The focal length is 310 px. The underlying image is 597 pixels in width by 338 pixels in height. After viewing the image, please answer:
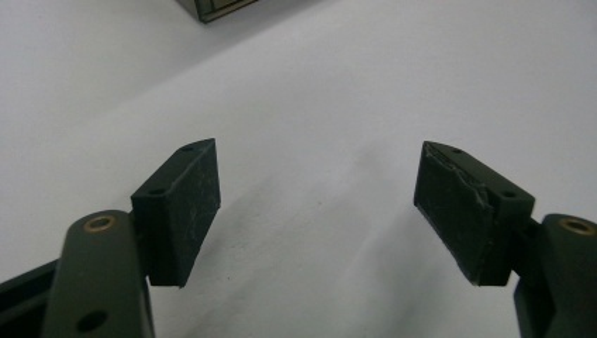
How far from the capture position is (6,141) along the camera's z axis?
0.427 feet

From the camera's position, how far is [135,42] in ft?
0.53

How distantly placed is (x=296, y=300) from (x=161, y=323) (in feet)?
0.15

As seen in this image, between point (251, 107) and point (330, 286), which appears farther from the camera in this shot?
point (251, 107)

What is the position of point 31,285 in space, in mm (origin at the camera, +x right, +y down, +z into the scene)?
(-55, 24, 62)

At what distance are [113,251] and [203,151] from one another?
0.126 ft

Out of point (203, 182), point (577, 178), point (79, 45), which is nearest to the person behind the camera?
point (203, 182)

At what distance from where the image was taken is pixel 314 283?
0.11 metres

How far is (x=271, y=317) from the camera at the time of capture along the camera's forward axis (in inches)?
4.07

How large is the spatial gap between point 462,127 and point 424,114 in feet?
0.06

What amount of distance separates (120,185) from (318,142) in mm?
85

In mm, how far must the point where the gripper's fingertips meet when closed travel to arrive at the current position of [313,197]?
24

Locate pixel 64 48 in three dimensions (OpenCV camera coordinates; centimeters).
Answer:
(-12.2, -6.3, 15.8)

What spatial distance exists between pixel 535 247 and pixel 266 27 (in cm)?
16.1

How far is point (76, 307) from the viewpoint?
0.05m

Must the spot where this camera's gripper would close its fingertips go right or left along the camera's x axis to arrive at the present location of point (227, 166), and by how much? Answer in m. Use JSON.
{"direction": "left", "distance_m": 0.035}

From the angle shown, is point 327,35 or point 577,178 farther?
point 327,35

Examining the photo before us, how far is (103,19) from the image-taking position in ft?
0.56

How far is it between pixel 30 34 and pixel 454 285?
235 millimetres

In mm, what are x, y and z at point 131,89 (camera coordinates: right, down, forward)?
(-81, -39, 147)

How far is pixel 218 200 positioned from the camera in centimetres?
11.6

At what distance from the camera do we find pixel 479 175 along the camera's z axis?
78 millimetres

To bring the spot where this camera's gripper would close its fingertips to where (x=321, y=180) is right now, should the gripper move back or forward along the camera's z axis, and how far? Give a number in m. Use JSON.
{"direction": "forward", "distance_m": 0.021}

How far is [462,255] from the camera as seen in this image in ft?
0.27

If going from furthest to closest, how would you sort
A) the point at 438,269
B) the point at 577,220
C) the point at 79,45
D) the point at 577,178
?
the point at 79,45, the point at 577,178, the point at 438,269, the point at 577,220

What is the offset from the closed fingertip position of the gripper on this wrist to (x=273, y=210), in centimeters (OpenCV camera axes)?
(-1.5, 2.1, 1.4)

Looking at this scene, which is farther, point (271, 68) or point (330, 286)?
point (271, 68)
